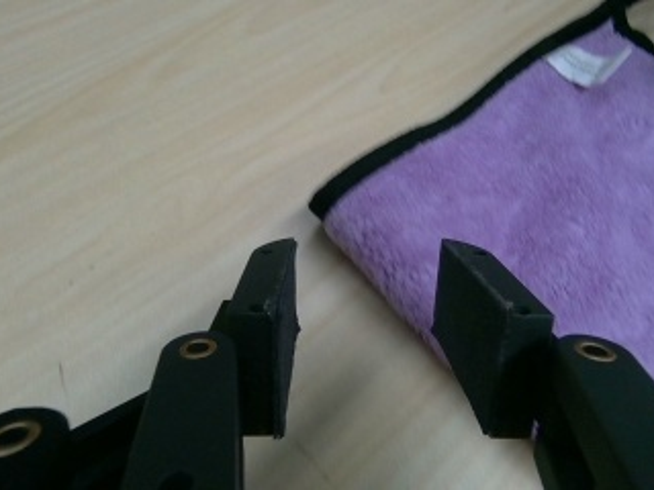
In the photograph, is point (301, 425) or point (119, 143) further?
point (119, 143)

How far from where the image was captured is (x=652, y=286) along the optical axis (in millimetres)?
152

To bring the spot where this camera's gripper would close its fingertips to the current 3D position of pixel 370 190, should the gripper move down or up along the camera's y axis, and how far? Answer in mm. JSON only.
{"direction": "up", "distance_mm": 26}

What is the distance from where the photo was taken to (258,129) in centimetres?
18.5

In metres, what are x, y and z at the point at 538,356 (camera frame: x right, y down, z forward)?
(0.035, 0.018, 0.072)

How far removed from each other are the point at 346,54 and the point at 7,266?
166 mm

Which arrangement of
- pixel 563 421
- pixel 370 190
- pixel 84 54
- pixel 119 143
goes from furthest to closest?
1. pixel 84 54
2. pixel 119 143
3. pixel 370 190
4. pixel 563 421

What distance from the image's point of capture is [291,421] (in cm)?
12.8

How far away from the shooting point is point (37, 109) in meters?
0.18

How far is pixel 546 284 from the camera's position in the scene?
14.3 centimetres

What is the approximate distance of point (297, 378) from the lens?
135 mm

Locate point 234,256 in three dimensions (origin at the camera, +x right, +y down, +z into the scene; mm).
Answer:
(-32, 4, 154)

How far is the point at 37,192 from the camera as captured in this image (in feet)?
0.53

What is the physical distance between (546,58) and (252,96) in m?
0.14

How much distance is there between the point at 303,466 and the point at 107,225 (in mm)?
105

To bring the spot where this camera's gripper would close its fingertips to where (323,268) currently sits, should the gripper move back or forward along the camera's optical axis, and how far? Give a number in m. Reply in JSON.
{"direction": "forward", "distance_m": 0.041}

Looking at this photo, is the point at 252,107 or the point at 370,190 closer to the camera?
the point at 370,190

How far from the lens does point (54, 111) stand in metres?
0.18

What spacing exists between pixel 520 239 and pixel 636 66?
0.405 feet

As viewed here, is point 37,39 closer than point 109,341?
No

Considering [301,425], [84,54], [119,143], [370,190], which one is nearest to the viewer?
[301,425]

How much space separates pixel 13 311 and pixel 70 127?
0.08m

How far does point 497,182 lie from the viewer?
0.17 m

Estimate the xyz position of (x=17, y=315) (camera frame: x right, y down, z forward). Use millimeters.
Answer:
(-98, 22, 139)

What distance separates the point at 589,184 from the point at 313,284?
113mm

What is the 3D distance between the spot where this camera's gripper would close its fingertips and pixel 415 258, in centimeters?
3.2

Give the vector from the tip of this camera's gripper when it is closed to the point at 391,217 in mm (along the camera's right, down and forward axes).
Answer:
(11, -17, 34)
